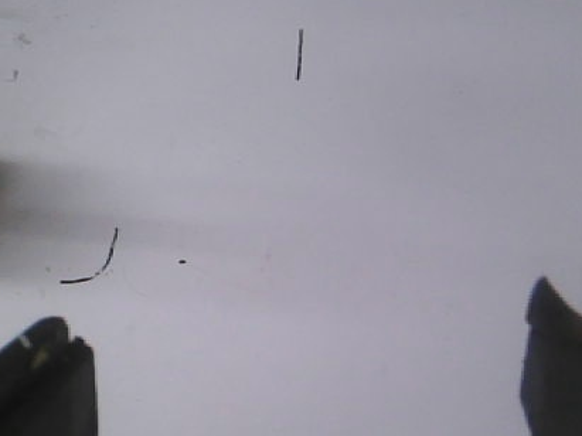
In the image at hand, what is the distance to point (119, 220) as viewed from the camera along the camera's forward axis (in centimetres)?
35.3

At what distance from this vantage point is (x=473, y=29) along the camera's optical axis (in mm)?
436

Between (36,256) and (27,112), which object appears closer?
(36,256)

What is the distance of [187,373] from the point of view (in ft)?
1.059

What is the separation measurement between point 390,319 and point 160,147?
5.89 inches

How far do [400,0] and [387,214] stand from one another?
0.155m

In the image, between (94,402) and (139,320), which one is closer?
(94,402)

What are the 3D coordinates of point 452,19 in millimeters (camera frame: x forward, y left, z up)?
(437, -103, 126)

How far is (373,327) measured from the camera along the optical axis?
34.2 centimetres

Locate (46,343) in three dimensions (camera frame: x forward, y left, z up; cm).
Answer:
(10.2, 3.5, -1.8)

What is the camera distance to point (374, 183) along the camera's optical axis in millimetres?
378

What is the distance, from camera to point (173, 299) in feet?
1.108

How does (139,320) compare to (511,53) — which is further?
(511,53)

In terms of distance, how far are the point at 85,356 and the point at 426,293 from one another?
258mm

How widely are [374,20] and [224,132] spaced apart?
0.127 m

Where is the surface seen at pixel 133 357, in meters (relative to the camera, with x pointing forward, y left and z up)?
(0.324, 0.072, -0.063)

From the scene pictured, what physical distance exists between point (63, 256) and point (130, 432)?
90mm

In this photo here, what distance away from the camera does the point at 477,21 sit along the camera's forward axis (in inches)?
17.26

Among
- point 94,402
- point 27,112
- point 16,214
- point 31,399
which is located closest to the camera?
point 31,399

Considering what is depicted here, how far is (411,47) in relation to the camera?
42.3cm

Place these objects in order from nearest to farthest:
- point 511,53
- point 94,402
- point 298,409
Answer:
point 94,402 → point 298,409 → point 511,53

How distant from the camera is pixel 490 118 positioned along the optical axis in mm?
406

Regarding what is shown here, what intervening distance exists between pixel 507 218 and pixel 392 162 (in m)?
0.068
